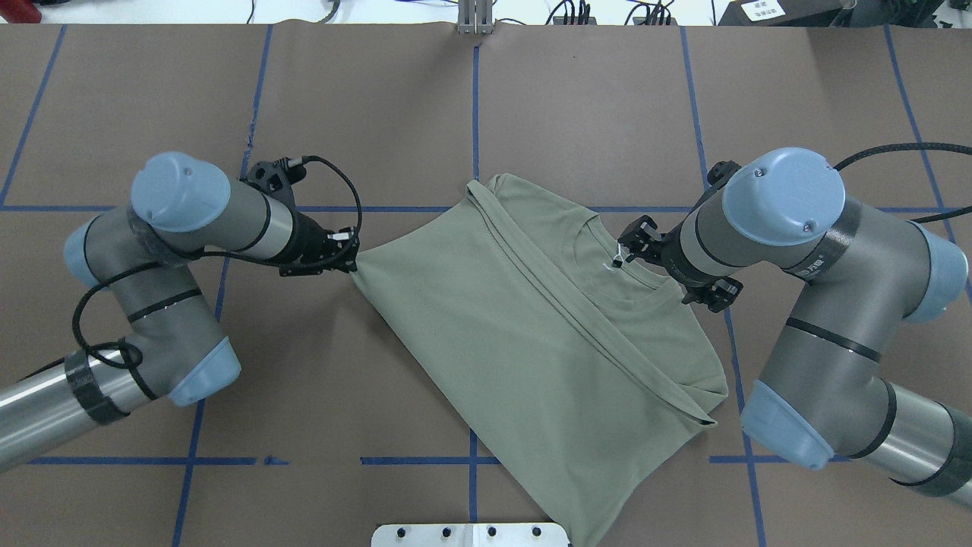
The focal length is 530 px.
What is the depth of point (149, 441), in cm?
76.1
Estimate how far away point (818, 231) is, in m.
0.407
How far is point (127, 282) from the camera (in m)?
0.533
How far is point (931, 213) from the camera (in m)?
0.901
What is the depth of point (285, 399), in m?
0.788
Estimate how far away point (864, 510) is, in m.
0.738
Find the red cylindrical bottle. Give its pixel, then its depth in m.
(14, 11), 1.119 m
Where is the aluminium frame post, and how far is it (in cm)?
(474, 17), 98.9 cm
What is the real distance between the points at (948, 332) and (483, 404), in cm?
73.7
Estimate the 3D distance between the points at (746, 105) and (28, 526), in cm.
130.0
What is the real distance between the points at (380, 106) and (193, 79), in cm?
35.5
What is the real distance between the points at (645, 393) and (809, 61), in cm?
73.9
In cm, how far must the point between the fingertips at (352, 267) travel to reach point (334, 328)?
10.1
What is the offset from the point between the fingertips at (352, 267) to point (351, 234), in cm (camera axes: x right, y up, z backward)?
2.3, 4.4, 9.5
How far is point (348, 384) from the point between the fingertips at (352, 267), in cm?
17.4
